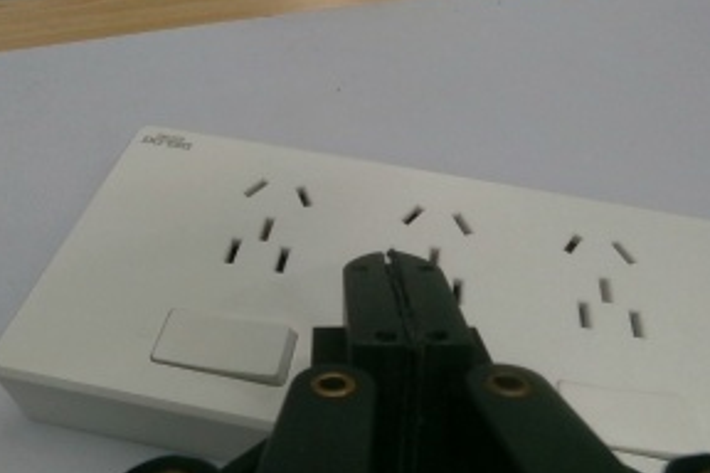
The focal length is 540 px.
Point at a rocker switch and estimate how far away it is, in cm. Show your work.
Pixel: (220, 343)
Edges: (161, 331), (291, 357)
Size in pixels = sqrt((291 - 161)**2 + (357 - 331)**2) = 133 px
Physical size ~ 3.0 cm
Depth = focal length * physical size / size in pixels = 540 * 3.0 / 133 = 12.2 cm
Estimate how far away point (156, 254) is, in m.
0.133
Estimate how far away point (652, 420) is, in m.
0.113
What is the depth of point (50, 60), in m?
0.225
